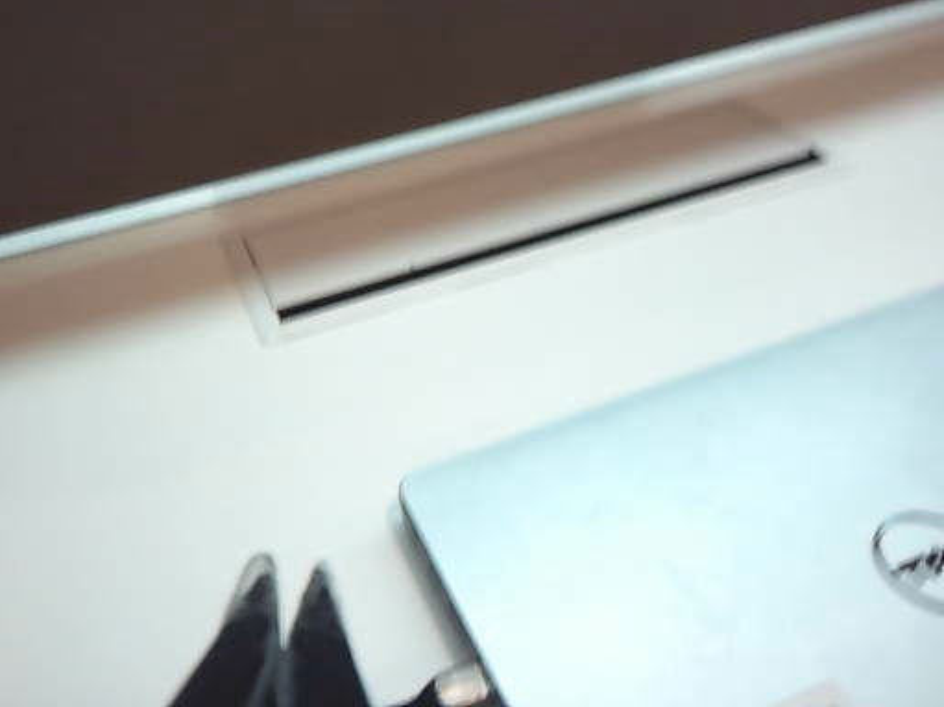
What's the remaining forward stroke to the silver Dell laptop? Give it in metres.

0.161

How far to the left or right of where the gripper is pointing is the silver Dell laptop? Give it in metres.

right 0.138

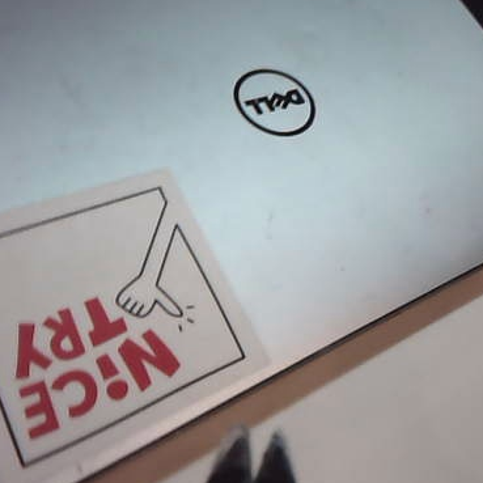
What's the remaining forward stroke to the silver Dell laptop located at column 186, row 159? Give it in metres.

0.167

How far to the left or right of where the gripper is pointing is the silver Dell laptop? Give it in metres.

left 0.047

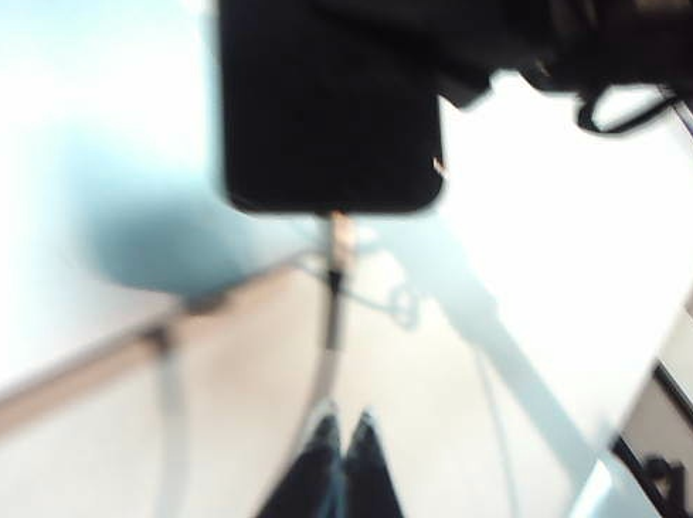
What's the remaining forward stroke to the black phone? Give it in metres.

0.137

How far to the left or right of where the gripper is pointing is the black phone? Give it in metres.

left 0.018

